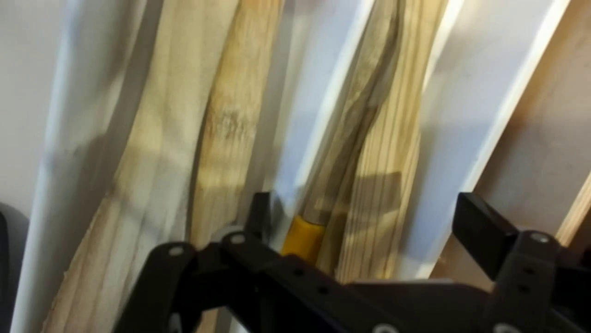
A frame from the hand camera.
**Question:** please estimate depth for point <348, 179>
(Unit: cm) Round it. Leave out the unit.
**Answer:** 16

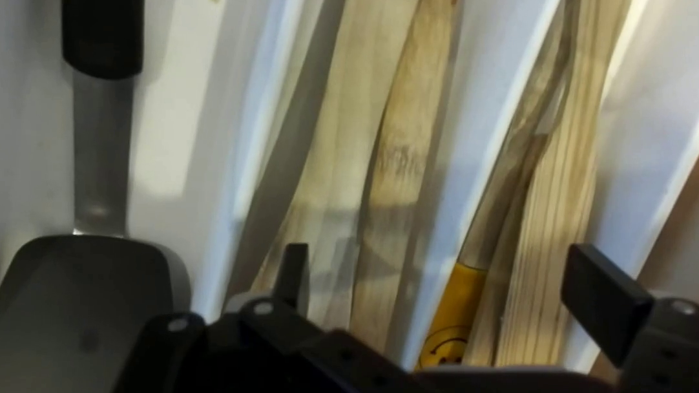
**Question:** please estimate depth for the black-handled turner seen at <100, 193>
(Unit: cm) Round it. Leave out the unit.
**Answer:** 20

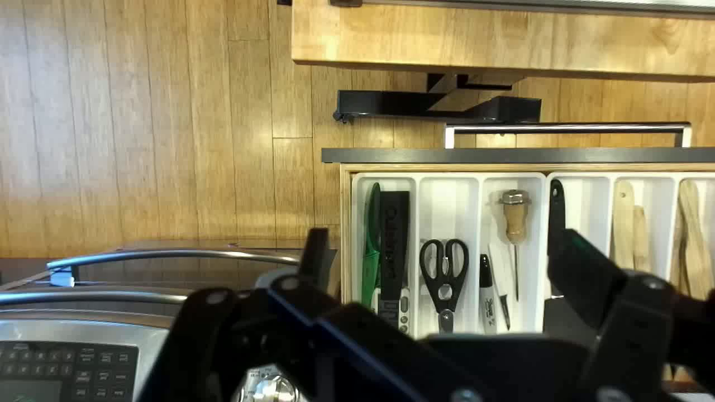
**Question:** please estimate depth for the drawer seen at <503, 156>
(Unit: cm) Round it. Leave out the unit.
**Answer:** 54

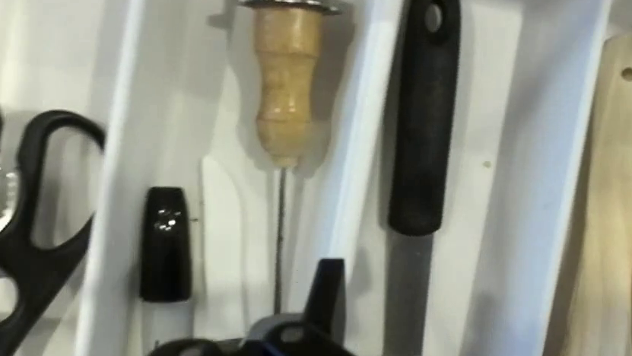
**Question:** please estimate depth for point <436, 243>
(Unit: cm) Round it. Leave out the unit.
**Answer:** 28

